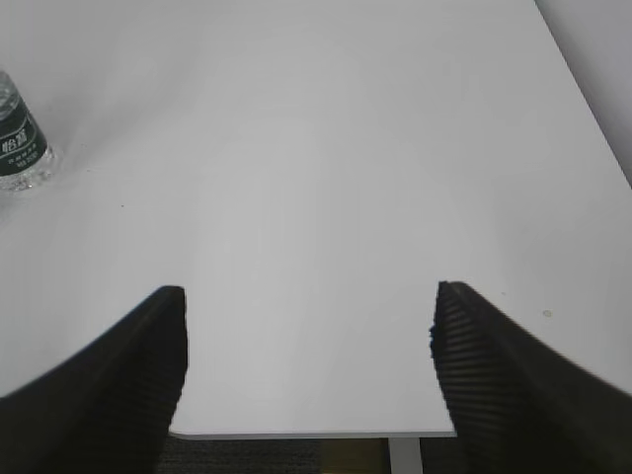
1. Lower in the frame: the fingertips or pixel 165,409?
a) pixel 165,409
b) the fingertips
a)
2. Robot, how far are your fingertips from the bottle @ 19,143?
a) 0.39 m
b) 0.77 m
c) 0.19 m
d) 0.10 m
a)
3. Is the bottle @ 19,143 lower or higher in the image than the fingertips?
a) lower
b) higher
b)
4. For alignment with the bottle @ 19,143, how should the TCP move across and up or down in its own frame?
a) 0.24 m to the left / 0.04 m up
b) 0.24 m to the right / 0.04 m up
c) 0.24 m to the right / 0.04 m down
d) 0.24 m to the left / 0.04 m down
d)
